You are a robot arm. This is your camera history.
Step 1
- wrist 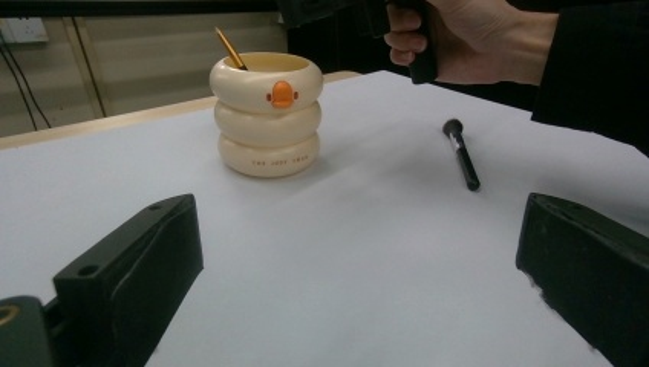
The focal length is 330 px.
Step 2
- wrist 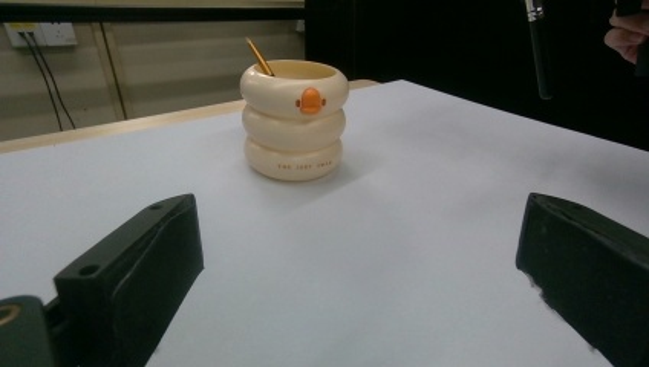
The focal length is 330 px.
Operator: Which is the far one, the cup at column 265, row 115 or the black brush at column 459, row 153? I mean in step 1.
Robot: The black brush
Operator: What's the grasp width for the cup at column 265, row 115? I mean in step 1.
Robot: About 9.6cm
